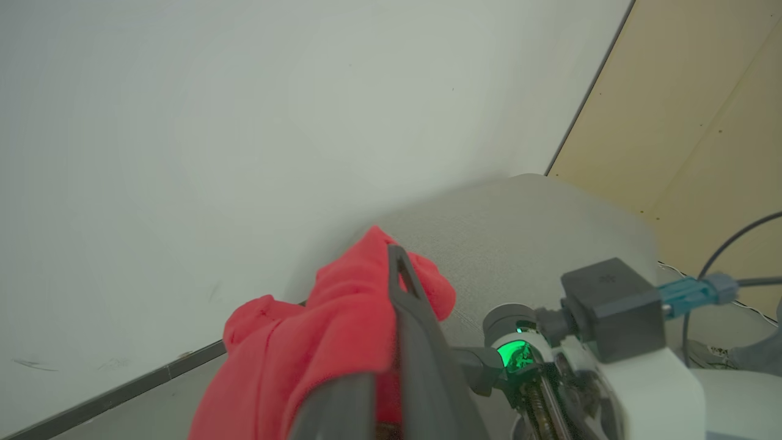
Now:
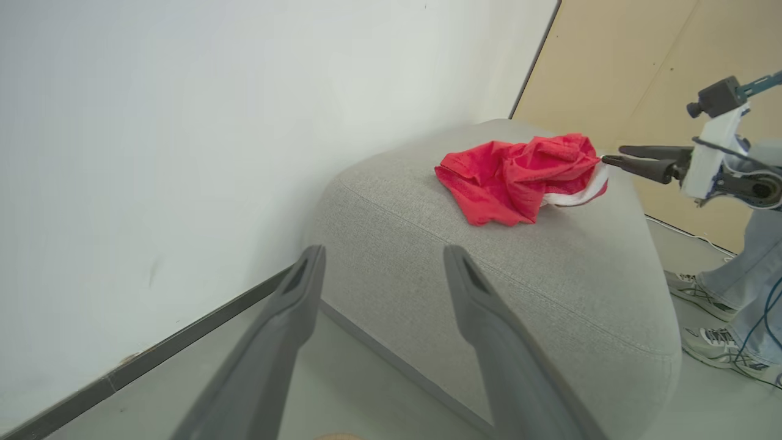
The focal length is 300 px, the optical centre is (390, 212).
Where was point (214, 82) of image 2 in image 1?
[273, 160]
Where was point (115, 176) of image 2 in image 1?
[198, 223]
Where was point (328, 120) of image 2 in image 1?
[359, 180]
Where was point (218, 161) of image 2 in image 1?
[269, 213]
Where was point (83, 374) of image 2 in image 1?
[151, 362]
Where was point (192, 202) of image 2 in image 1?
[247, 242]
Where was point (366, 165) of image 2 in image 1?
[384, 221]
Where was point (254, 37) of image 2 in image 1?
[304, 128]
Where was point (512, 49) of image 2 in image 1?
[547, 108]
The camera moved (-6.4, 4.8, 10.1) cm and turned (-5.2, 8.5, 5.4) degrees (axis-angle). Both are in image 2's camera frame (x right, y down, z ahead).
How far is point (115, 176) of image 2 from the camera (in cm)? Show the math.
In image 1: (198, 223)
Lens distortion: too large to triangulate
Depth by eye: about 31.0 cm
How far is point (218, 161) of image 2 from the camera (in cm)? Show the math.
In image 1: (269, 213)
Lens distortion: small
With the camera's turn undone = (269, 213) rotated by (5.2, -8.5, -5.4) degrees = (213, 199)
Disparity in y = 199 - 161 = 38 px
Pixels from centre = 199 - 212 = -13 px
Depth = (focal length * move down - pixels from centre * move ahead) / disparity = (300 * 4.8 - (-13) * 10.1) / 38 = (1440 - (-131.3)) / 38 = 1571.3 / 38 = 41.4 cm
